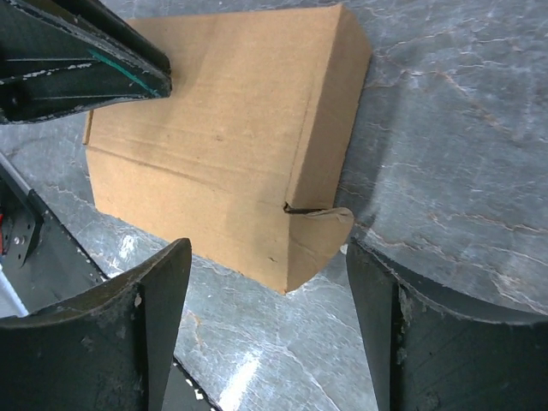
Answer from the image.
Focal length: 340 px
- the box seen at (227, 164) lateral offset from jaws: Left: 2.0 cm
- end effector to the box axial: 4.6 cm
